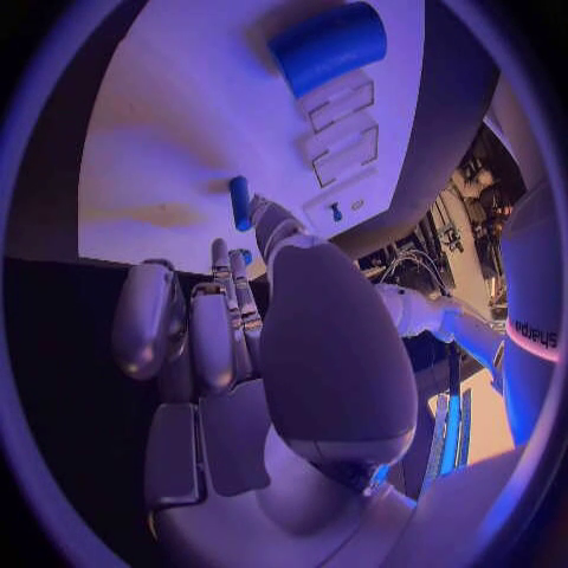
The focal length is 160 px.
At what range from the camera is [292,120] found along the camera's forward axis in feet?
0.34

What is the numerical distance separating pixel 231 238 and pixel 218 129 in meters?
0.14

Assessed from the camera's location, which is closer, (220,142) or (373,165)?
(220,142)

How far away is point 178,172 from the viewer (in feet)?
0.35

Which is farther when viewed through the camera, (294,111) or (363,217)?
(363,217)

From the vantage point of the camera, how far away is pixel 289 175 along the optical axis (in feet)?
0.52

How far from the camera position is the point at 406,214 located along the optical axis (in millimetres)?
358

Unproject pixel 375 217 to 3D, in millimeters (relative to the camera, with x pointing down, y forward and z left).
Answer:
(-122, 324, -223)

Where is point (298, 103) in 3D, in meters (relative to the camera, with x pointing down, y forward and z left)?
(-0.109, 0.093, -0.014)

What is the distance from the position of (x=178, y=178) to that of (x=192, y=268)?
0.17 meters

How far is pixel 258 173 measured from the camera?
0.475 ft

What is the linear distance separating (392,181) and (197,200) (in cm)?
29.0

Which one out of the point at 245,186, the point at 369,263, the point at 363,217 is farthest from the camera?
the point at 369,263

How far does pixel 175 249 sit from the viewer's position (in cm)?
19.6

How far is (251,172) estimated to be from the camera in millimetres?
140

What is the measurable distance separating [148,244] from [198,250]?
74mm

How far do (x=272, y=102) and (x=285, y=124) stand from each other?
0.02 metres

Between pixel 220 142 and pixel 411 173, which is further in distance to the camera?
pixel 411 173

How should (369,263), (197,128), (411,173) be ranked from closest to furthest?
(197,128) → (411,173) → (369,263)

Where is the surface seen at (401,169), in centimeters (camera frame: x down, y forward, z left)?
(-14.3, 18.7, -19.3)

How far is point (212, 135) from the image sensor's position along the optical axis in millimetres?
95

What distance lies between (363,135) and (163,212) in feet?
0.69

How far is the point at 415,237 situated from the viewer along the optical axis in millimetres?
578
